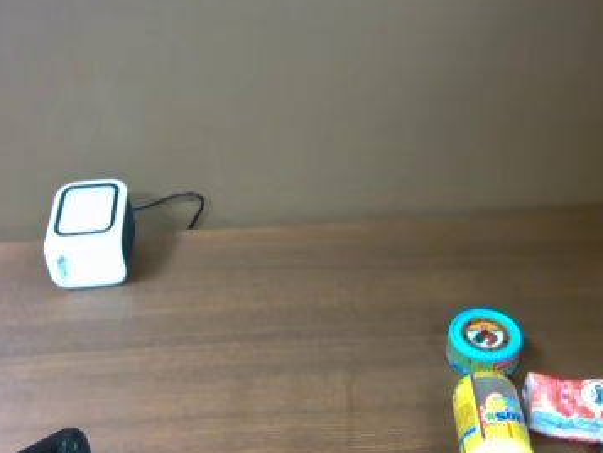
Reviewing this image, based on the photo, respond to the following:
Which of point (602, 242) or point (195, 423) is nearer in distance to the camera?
point (195, 423)

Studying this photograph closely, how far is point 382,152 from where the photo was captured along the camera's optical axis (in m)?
0.754

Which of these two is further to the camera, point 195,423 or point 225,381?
point 225,381

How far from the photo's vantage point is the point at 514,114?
72.5 cm

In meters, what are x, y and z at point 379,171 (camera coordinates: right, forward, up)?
(0.111, 0.770, 0.077)

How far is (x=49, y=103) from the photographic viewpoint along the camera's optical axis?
0.717m

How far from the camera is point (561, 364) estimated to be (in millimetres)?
531

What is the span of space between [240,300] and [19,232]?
370 millimetres

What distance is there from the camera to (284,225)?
2.661 ft

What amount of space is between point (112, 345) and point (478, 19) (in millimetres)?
569

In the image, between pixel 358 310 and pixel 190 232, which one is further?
pixel 190 232

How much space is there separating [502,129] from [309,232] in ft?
0.988

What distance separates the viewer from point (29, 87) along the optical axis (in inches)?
27.76

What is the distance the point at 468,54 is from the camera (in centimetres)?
68.4

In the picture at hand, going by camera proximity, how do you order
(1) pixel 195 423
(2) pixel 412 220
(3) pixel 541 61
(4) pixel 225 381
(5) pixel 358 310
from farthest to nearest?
(2) pixel 412 220
(3) pixel 541 61
(5) pixel 358 310
(4) pixel 225 381
(1) pixel 195 423

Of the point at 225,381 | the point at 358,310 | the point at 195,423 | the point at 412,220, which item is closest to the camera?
the point at 195,423

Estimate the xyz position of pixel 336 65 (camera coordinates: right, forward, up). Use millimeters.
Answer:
(46, 691, 200)

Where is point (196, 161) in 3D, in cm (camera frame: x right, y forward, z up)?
(-13.8, 76.1, 8.7)

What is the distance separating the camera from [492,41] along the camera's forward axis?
0.675 meters

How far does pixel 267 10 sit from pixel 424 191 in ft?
1.058

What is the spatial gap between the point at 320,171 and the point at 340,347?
0.921ft

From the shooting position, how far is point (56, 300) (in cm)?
68.2

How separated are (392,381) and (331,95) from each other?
0.372 m
